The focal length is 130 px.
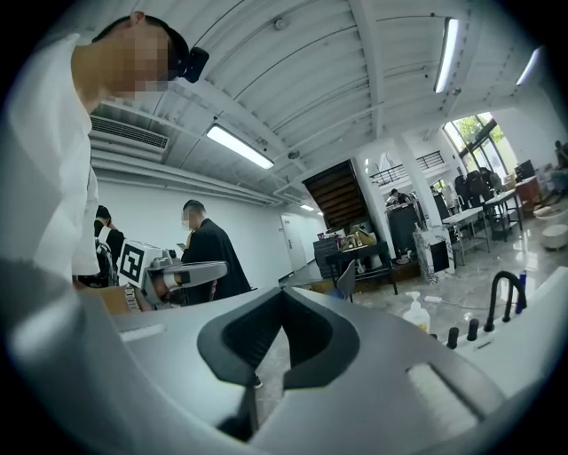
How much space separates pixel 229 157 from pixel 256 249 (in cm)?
212.7

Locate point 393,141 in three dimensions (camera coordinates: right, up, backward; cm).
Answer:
(213.7, 160.0, -200.2)

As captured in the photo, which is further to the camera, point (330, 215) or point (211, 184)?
point (330, 215)

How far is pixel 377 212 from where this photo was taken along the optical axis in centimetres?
241.2

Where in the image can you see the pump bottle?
(414, 312)

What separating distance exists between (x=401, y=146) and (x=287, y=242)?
399.6 centimetres

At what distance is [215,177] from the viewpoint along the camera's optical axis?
254.6 centimetres

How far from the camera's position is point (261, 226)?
144.12 inches

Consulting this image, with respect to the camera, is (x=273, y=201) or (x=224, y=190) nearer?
(x=224, y=190)

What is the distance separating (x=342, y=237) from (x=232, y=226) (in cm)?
239.5

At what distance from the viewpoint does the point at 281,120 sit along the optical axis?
1.68 meters

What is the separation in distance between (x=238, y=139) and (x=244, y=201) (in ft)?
6.76

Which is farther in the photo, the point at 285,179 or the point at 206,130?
the point at 285,179

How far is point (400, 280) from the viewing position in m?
1.88

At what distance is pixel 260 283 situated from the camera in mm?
2979

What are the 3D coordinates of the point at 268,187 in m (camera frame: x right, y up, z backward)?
(-0.475, 0.964, -3.581)

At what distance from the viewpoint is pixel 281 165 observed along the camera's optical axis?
2.80 metres

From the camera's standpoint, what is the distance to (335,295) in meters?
1.53
